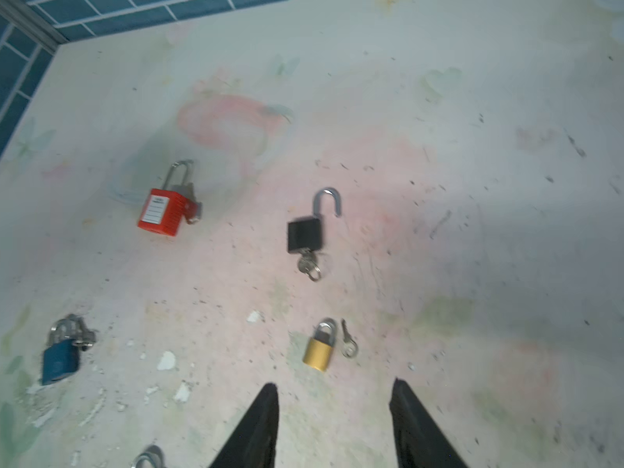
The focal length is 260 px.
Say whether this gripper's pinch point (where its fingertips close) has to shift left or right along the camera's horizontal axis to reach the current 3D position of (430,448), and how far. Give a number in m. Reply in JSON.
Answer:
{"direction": "right", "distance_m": 0.023}

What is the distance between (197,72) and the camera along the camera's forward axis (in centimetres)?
40.4

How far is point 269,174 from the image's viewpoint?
0.300 meters

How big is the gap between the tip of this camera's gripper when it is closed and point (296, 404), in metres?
0.148

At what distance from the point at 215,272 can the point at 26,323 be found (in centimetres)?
27.6

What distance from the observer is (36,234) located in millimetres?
407

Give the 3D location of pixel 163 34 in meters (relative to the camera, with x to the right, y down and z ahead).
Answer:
(-0.240, -0.304, 0.465)

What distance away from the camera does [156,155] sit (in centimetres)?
37.5

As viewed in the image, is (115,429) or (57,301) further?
(57,301)

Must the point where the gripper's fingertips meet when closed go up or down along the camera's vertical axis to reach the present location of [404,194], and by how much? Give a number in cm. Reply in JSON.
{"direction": "up", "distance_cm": 8.8}

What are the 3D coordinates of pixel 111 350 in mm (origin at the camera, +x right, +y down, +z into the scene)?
(-216, 119, 297)

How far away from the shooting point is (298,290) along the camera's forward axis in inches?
9.69

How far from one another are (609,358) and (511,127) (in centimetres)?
18.2

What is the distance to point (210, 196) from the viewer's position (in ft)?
1.047

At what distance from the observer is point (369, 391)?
7.88 inches

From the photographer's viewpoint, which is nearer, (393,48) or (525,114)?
(525,114)

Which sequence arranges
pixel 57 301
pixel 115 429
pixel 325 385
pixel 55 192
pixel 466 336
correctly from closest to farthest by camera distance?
pixel 466 336 < pixel 325 385 < pixel 115 429 < pixel 57 301 < pixel 55 192

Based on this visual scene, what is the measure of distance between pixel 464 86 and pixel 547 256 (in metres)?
0.169

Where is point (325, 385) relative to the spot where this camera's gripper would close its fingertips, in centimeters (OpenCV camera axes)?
(0.6, 6.3, 12.0)

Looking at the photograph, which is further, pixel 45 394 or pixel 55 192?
pixel 55 192

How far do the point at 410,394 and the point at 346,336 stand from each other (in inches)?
5.58

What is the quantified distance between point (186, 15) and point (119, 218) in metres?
0.368

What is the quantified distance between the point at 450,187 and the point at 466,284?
81 millimetres

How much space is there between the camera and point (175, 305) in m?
0.288

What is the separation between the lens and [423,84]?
0.271 meters

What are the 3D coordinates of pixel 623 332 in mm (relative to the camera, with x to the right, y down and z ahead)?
(210, 62, 159)

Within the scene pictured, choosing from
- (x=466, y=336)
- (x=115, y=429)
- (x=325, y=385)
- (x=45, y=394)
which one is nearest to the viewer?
(x=466, y=336)
